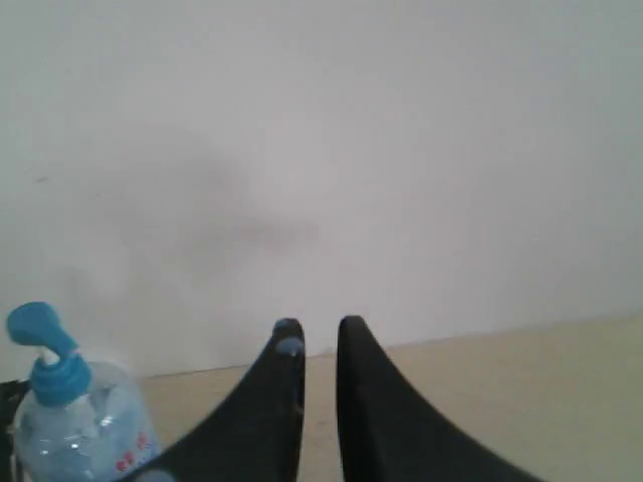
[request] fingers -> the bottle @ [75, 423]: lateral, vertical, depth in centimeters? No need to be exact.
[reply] 15 cm left; 16 cm down; 15 cm forward
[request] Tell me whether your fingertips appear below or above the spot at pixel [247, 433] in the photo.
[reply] above
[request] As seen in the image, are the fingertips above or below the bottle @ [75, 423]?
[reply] above
